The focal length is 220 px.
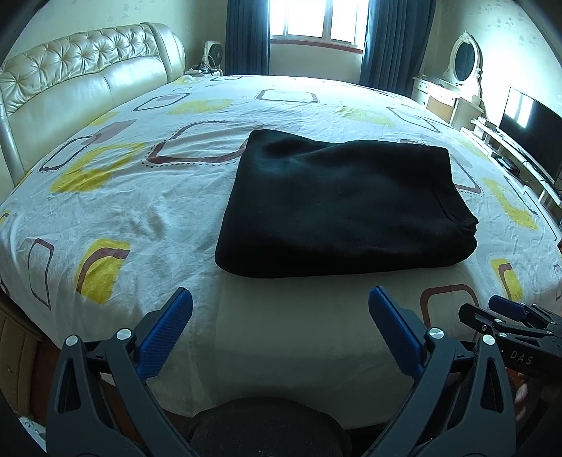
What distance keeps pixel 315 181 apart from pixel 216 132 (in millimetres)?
314

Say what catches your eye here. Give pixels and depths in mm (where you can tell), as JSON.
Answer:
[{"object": "oval mirror", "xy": [463, 63]}, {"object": "TV", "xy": [530, 123]}, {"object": "padded cream headboard", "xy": [70, 88]}, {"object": "bed sheet", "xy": [140, 196], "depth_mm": 274}, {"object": "black pants", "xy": [337, 207], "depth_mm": 221}]

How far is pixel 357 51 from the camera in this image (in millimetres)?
2133

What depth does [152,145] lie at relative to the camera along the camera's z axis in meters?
0.41

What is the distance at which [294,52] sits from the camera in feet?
7.28

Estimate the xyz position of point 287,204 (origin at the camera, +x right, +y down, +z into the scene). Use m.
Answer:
(0.008, -0.024, 0.219)

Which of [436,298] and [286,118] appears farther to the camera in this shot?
[286,118]

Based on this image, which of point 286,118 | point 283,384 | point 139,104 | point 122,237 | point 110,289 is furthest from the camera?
point 139,104

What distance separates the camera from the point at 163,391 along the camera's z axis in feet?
0.39

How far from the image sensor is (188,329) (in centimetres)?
15.8

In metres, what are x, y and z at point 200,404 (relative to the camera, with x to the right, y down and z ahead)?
(-0.063, 0.139, 0.118)

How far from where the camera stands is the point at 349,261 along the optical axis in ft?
0.61

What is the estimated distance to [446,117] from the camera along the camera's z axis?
1.69m

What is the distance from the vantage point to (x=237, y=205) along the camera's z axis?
21.7 centimetres

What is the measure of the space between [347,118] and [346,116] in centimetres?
2.5

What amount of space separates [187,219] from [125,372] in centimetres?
22.1

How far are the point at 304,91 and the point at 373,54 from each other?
7.736ft

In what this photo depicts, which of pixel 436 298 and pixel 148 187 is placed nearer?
pixel 436 298
